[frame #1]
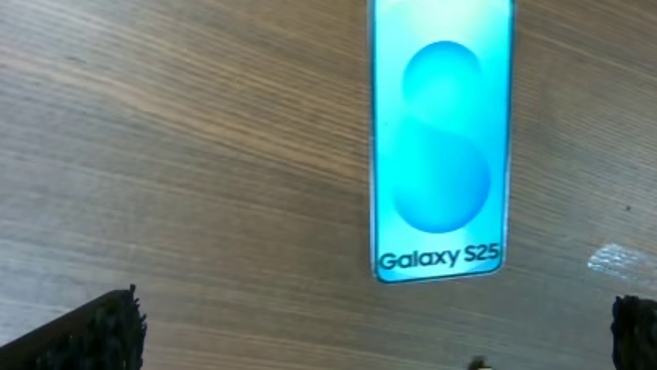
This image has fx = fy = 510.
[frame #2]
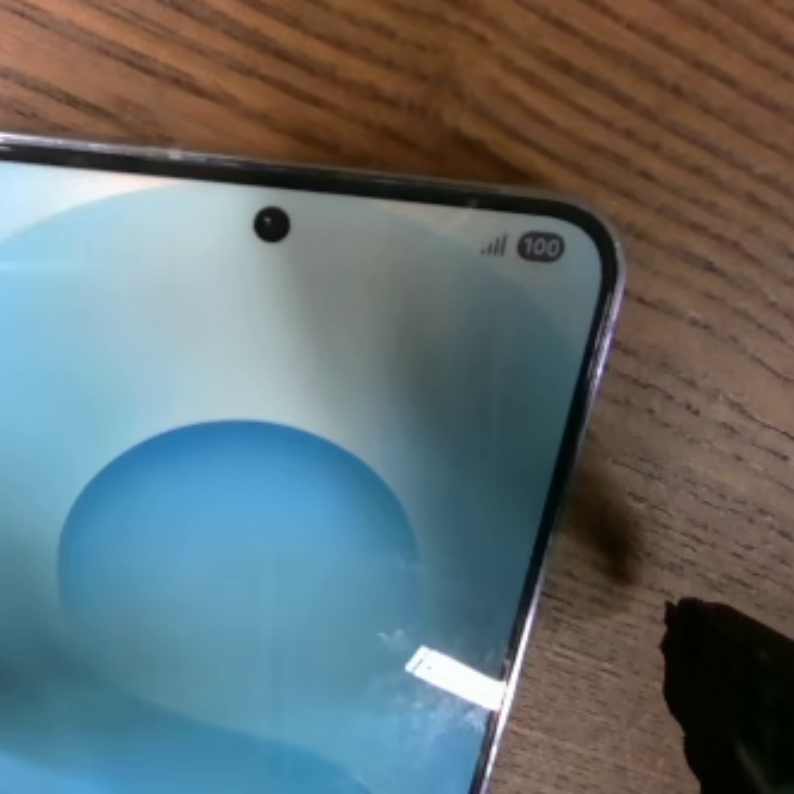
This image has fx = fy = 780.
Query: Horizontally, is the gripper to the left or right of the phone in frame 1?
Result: left
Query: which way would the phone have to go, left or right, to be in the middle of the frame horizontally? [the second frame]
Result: right
